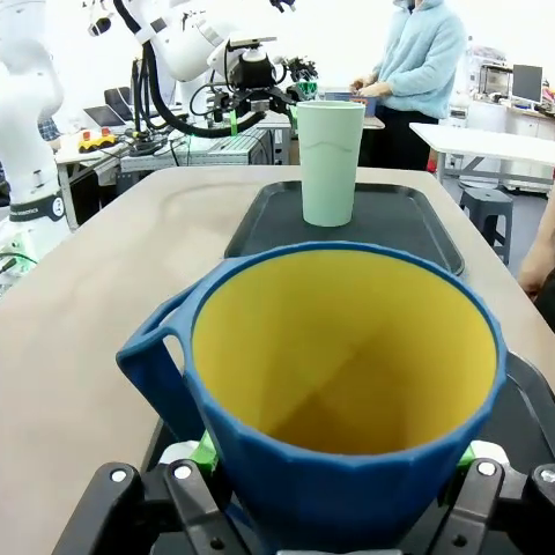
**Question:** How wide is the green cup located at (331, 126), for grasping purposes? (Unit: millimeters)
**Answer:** approx. 73 millimeters

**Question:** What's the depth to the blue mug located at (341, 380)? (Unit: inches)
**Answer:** approx. 5.8 inches

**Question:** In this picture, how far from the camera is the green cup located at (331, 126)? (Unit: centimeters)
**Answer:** approx. 47.8 centimeters

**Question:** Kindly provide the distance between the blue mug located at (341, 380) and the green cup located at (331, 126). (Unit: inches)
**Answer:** approx. 15.8 inches

